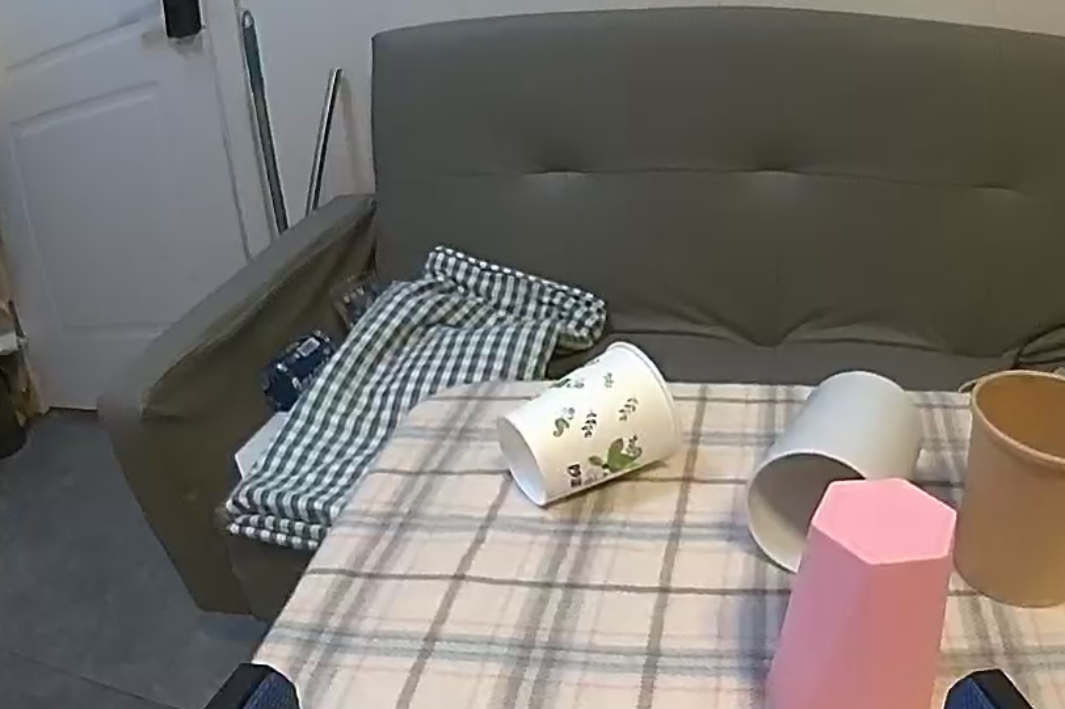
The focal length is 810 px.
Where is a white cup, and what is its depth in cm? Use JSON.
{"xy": [607, 422], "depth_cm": 41.7}
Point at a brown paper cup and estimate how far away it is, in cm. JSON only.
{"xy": [1030, 493], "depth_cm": 31.5}
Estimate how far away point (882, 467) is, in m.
0.351
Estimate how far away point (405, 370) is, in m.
0.915
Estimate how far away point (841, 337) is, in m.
1.063
